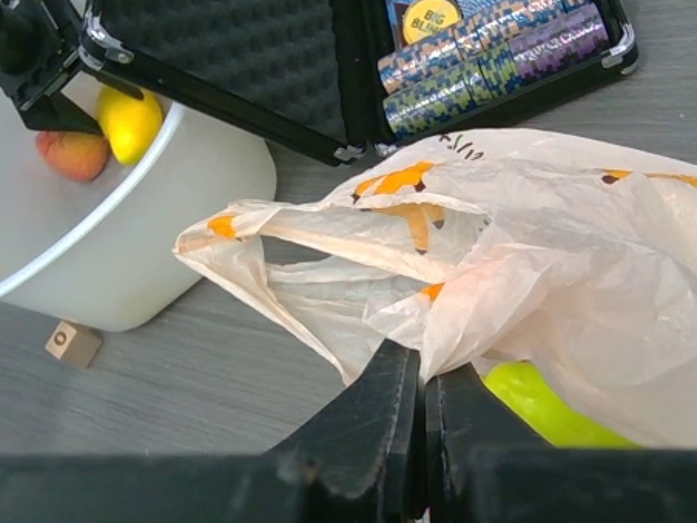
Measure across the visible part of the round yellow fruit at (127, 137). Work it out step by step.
Actual span ≈ 6.7 cm
Edges: (125, 164), (131, 98)
Span in pixels = √((131 - 125)² + (164 - 98)²) = 66 px
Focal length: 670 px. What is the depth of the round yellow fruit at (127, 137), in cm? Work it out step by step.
Depth = focal length · actual span / span in pixels = 670 · 6.7 / 66 = 68.0 cm
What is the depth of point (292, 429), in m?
0.493
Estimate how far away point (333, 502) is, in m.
0.043
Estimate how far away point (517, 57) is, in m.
0.483
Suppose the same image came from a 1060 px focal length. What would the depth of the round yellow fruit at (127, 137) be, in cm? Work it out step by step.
Depth = focal length · actual span / span in pixels = 1060 · 6.7 / 66 = 107.6 cm
